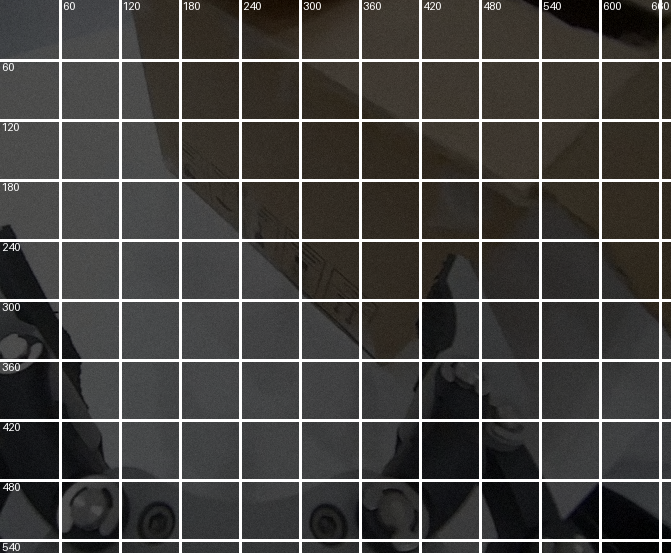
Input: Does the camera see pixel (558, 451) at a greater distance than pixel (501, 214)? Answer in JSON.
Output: {"answer": true}
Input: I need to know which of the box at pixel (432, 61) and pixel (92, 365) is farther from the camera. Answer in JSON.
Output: {"answer": "pixel (92, 365)"}
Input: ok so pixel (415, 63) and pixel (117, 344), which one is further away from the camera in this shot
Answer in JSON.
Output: {"answer": "pixel (117, 344)"}
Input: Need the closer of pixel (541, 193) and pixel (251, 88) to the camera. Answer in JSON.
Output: {"answer": "pixel (541, 193)"}
